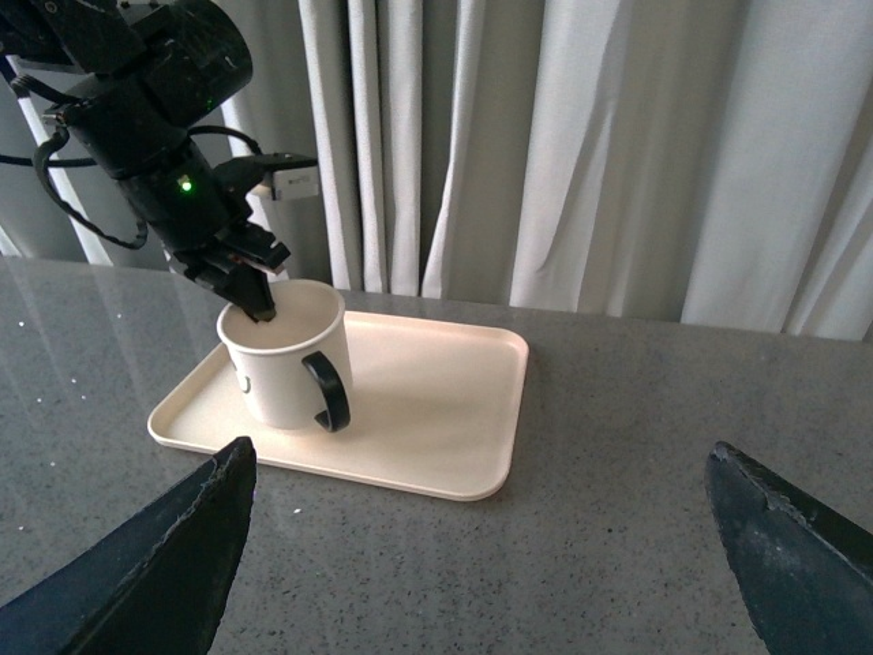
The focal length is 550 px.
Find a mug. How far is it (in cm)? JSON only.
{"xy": [289, 358], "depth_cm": 38.3}
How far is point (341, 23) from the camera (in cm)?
51.0
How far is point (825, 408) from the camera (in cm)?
48.5
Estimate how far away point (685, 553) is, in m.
0.36
